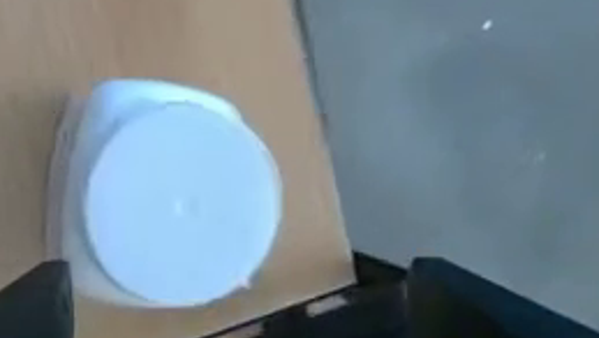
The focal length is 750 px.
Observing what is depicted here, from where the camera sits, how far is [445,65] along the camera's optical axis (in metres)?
1.480

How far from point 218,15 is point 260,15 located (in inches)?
0.54

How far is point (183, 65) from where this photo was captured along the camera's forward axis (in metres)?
0.224

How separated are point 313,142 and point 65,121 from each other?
82 mm

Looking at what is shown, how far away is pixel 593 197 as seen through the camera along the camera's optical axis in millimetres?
1659

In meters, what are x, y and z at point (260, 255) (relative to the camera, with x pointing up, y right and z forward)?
(-0.017, -0.008, 0.148)

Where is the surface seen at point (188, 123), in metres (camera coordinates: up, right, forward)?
(0.009, -0.021, 0.141)

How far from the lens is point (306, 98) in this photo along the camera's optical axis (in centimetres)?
24.2

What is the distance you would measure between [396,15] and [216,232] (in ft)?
4.365

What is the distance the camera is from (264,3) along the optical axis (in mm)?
234

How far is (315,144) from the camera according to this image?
0.244 m

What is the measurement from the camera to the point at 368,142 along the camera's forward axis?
1.420 metres

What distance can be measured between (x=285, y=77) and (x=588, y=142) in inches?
59.90

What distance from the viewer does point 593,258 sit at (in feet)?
5.483

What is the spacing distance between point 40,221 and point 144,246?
8.3 cm

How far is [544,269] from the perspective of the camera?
1618 mm

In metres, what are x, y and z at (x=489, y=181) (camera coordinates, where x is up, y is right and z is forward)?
(-0.024, 0.362, 1.543)
